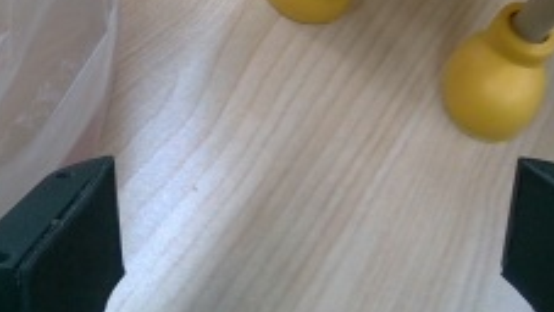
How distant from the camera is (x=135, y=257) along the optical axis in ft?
0.513

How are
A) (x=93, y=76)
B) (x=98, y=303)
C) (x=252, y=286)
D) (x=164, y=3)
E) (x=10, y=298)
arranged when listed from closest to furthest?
(x=10, y=298) → (x=98, y=303) → (x=252, y=286) → (x=93, y=76) → (x=164, y=3)

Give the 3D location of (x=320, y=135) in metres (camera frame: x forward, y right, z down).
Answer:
(0.186, 0.015, -0.007)

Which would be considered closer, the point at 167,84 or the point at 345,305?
the point at 345,305

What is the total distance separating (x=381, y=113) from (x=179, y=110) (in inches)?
2.89

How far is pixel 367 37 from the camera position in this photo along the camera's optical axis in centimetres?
21.1

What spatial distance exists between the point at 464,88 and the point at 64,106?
139 mm

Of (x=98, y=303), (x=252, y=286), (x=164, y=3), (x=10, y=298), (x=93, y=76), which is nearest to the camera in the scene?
(x=10, y=298)

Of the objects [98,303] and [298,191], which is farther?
[298,191]

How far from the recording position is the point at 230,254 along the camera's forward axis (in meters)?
0.161

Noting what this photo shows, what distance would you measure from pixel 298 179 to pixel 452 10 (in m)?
0.108

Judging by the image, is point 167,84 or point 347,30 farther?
point 347,30

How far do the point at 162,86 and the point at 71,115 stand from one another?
0.105 ft

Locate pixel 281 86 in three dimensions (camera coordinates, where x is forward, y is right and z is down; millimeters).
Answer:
(194, 2, -25)

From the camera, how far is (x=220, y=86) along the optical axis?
189mm

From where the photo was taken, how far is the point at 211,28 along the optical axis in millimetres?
201

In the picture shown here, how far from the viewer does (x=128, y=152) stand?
0.171m

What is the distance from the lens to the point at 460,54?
0.198 m

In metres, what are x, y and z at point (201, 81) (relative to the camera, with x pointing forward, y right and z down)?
(0.189, -0.027, -0.027)

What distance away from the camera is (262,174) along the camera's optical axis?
0.176 metres

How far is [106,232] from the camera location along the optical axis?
0.087 meters

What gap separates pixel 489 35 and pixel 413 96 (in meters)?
0.034

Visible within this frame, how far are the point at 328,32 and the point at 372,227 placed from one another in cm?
8.1
